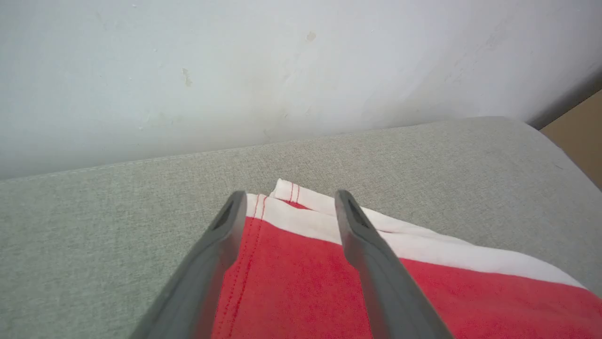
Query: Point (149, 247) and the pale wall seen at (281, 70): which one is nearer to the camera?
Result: point (149, 247)
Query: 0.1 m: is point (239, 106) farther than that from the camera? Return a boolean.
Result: true
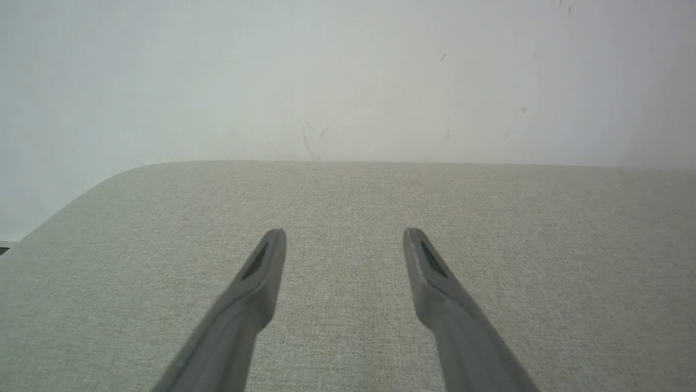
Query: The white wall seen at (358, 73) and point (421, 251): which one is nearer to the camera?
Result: point (421, 251)
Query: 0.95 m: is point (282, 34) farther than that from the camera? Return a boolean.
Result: false
